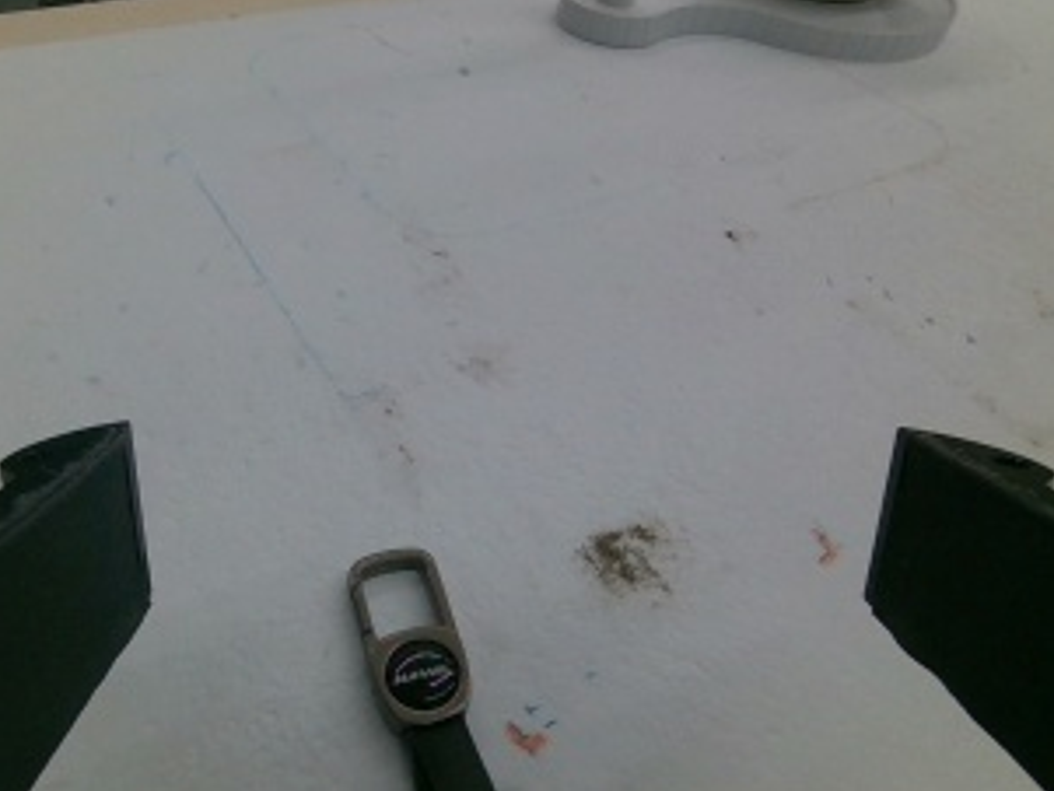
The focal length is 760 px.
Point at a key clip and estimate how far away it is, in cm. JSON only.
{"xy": [418, 656], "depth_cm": 16.3}
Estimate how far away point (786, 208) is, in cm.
30.8
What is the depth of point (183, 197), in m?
0.28
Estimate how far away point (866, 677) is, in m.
0.18
